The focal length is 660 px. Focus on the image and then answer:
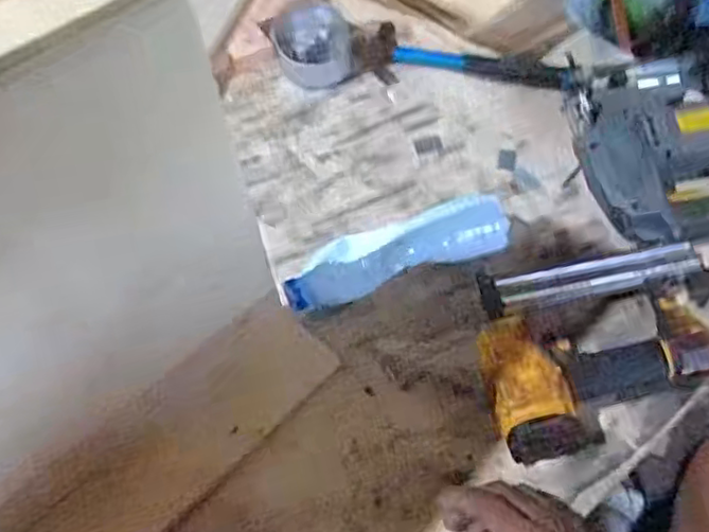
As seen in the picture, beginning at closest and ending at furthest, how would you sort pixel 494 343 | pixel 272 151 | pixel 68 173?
pixel 68 173, pixel 494 343, pixel 272 151

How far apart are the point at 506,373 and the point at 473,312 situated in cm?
9.8

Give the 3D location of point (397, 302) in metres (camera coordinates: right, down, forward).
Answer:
(0.042, 0.034, 0.631)

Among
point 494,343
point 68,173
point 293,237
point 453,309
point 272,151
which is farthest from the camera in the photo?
point 272,151

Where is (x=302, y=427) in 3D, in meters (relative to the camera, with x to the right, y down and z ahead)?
(-0.044, 0.139, 0.590)

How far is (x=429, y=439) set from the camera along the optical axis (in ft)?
1.869

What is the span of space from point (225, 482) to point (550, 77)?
22.25 inches

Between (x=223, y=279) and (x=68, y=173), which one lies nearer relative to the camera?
(x=68, y=173)

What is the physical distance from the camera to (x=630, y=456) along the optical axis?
536 mm

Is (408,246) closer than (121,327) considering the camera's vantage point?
No

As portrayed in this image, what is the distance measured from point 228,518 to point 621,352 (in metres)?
0.355

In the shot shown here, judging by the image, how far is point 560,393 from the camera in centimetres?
50.9

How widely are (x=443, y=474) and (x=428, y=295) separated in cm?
16.3

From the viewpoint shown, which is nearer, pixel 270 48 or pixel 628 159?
pixel 628 159

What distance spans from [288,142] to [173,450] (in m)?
0.382

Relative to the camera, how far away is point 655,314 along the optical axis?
0.596 m

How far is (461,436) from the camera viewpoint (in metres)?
0.570

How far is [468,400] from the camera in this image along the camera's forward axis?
58.6 cm

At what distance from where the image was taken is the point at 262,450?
1.920 ft

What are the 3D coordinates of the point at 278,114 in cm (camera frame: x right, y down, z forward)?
(-9.4, -18.9, 82.1)

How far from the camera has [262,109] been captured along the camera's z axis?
825 millimetres

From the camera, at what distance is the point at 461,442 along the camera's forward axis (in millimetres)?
566

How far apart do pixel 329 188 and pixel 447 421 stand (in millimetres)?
294
